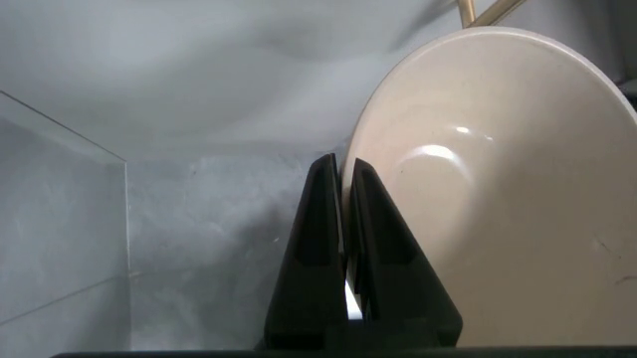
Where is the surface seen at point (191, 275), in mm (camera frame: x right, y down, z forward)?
(-272, 200, 701)

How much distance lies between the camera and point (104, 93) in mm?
309

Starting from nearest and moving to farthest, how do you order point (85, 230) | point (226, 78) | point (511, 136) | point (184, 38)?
1. point (511, 136)
2. point (184, 38)
3. point (226, 78)
4. point (85, 230)

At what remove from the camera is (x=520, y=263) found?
174 mm

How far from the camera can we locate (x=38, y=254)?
0.385 meters

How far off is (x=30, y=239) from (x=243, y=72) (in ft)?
1.055

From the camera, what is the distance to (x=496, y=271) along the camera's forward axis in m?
0.175

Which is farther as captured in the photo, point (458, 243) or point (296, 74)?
point (296, 74)

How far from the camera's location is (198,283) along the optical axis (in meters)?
0.703

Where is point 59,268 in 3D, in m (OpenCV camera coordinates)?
(-0.342, 0.113, 0.425)

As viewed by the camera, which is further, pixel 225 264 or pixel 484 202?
pixel 225 264

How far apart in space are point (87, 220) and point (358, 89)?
0.468 m

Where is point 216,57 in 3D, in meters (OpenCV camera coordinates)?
(-0.082, -0.104, 0.264)

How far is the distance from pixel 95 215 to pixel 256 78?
418 millimetres

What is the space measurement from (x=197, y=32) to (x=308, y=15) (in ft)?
0.259

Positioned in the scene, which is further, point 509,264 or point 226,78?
point 226,78

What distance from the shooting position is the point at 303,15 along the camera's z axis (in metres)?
0.222

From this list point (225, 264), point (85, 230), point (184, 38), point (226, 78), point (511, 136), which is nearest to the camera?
point (511, 136)

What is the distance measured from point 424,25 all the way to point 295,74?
0.402 ft

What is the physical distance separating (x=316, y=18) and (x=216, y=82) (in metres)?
0.129

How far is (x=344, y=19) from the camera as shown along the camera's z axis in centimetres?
23.3

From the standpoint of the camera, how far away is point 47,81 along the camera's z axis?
272 millimetres

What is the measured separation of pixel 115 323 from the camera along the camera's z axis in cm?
58.6
